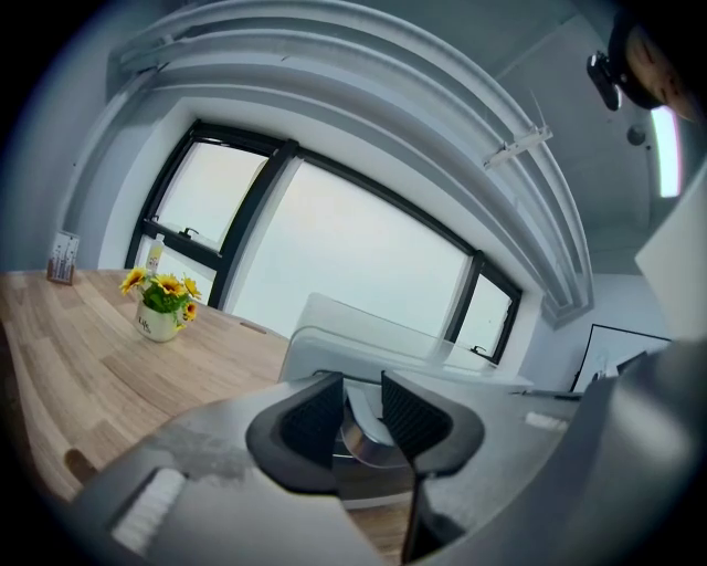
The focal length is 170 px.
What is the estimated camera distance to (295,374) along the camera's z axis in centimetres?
10.9

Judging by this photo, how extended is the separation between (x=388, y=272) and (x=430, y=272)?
35.1 centimetres

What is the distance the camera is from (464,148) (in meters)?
0.674

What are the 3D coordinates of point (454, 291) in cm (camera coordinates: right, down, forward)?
(80.8, 4.2, 127.7)

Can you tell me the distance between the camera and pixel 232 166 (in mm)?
823

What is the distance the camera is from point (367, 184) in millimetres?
1017

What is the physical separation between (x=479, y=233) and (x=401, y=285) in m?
0.704

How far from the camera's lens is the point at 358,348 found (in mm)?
111

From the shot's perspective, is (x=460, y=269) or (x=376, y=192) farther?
(x=460, y=269)

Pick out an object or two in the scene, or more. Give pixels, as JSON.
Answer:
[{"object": "chrome handle", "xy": [360, 440]}]

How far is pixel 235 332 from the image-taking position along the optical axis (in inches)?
20.33

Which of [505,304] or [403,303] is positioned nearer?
[403,303]

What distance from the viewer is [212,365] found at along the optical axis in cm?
31.3

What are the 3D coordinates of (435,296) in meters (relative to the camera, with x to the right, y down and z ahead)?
(0.613, 0.083, 1.236)

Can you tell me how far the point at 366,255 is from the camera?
1.092 meters

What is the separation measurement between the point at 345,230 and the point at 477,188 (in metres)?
0.941

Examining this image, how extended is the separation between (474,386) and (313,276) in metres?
0.992

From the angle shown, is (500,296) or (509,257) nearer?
(509,257)
